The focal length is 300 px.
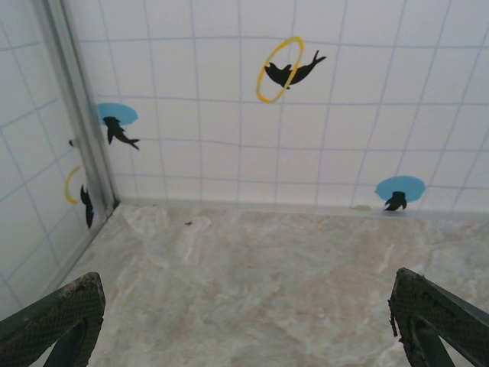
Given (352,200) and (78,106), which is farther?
(352,200)

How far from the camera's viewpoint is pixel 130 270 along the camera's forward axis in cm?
43.3

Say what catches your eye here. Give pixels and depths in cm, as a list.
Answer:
- metal corner post [80, 115]: 50.2 cm

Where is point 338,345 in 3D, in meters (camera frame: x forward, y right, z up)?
(0.339, 0.108, -0.183)

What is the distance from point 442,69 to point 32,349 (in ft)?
1.834

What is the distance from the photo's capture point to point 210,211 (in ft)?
1.817

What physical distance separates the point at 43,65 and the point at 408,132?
0.584 m

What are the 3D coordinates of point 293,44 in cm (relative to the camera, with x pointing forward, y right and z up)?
(44.7, 7.5, 21.1)

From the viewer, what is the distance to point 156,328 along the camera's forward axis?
356 millimetres

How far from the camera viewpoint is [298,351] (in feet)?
1.092

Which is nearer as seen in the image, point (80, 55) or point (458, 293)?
point (458, 293)

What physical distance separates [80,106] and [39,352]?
1.679 ft

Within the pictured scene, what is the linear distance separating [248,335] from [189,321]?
7.3 centimetres

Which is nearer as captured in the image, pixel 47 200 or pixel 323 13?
pixel 323 13

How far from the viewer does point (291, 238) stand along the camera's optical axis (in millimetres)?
491

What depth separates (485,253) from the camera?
1.499 ft

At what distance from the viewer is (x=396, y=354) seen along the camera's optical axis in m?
0.329

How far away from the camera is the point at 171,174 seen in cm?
58.3
